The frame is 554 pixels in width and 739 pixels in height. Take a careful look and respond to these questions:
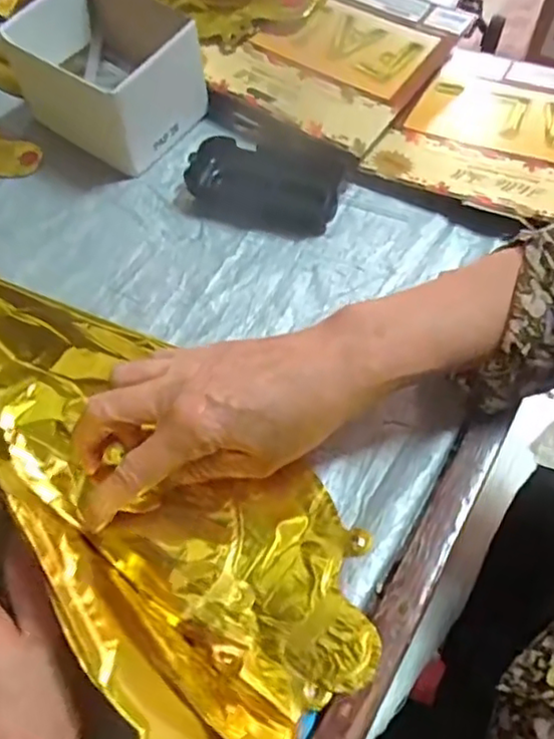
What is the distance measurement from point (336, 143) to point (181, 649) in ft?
1.146

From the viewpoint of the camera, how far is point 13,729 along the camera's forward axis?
253mm

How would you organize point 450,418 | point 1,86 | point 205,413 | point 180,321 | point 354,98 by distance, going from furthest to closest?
point 1,86
point 354,98
point 180,321
point 450,418
point 205,413

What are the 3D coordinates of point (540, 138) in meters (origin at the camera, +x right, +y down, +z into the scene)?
(0.185, -0.163, 0.472)

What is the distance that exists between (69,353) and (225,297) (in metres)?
0.108

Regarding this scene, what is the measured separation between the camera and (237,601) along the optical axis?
341 mm

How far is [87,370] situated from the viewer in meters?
0.404

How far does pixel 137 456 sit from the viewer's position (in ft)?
1.092

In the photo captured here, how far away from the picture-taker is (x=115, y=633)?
269 millimetres

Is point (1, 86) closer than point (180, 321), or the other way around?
point (180, 321)

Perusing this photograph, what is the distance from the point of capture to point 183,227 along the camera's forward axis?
0.474m

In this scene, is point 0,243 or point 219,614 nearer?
point 219,614

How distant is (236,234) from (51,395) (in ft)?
0.561

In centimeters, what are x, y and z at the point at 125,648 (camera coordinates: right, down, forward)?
(-6.1, 11.2, 26.4)

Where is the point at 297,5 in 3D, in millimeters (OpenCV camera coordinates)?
(16, -290, 527)

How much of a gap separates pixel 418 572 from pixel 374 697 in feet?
0.203

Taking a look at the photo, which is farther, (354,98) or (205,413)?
(354,98)

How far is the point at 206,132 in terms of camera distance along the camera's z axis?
20.58 inches

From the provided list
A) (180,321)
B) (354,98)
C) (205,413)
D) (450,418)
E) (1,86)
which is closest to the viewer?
(205,413)

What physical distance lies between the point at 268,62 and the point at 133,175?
0.460 ft

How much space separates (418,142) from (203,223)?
0.560 ft

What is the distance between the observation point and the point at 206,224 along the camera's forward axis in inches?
18.65

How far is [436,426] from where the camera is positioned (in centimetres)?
38.3
